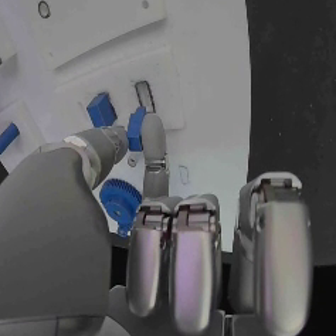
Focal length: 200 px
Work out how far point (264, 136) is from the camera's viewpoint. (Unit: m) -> roughly 0.150m
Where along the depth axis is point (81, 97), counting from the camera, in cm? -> roughly 15.1cm
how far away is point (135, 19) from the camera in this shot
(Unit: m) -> roughly 0.110m
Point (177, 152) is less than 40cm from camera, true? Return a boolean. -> true
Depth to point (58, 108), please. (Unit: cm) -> roughly 16.5cm
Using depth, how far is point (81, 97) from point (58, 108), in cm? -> roughly 3.4cm
